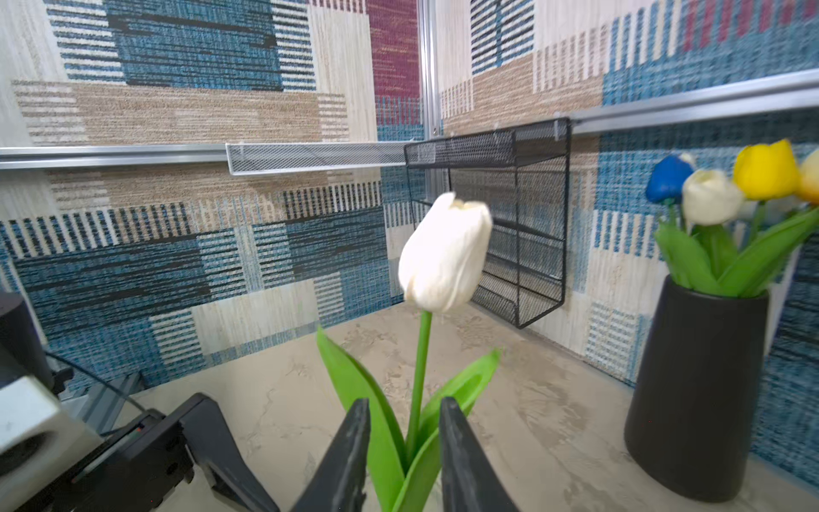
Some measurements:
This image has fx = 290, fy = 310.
Would moving the gripper rightward in the image take it from the blue tulip at [672, 171] toward the leaf at [470, 381]?
[a] yes [b] no

[b]

Should a gripper that must stay clear of the blue tulip at [672, 171] avoid moving right from the leaf at [470, 381], as seen by the camera?
[a] no [b] yes

[b]

To line up the gripper with the black vase at [689, 418], which way, right or left, should the black vase at [689, 418] be moved in the camera's view?
[a] right [b] left

[b]

Viewing this photo on a small screen that starts at the top and scrolls down, which of the blue tulip at [672, 171] or the leaf at [470, 381] comes into view last?
[a] the blue tulip [b] the leaf

[b]

